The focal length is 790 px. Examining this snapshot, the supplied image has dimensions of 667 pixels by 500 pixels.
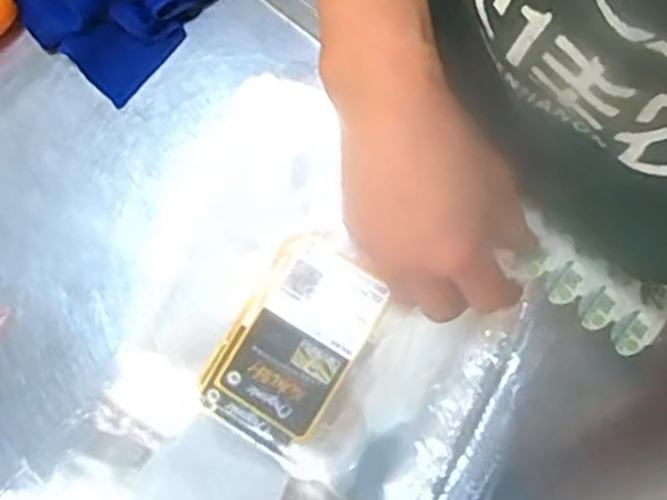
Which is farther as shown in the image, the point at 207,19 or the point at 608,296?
the point at 207,19

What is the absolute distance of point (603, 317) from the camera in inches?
16.29

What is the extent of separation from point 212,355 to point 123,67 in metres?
0.196

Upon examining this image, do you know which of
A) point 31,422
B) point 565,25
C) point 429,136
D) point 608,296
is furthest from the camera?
point 31,422

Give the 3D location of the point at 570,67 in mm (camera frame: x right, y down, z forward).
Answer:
(89, -69, 290)

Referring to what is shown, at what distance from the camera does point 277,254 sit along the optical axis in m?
0.440

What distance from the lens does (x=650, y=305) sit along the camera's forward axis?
414mm

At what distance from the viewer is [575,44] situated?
10.97 inches

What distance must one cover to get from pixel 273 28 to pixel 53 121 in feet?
0.507

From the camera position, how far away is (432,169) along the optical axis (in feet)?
1.106

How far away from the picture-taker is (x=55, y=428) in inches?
18.22

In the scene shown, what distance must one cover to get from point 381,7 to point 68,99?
0.263 m

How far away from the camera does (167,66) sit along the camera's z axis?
1.637 feet

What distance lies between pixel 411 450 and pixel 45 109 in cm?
31.1

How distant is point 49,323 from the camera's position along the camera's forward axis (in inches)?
18.82

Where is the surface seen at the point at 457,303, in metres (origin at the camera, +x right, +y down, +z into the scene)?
(0.062, 0.026, 0.395)

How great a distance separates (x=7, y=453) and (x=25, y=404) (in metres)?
0.027

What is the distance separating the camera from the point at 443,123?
1.100ft

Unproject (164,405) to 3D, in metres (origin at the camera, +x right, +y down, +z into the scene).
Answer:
(-0.095, 0.087, 0.458)

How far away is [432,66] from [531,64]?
0.043 meters

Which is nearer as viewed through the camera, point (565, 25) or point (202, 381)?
point (565, 25)

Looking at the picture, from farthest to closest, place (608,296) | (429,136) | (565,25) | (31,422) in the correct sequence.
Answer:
(31,422), (608,296), (429,136), (565,25)

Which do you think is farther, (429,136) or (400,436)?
(400,436)
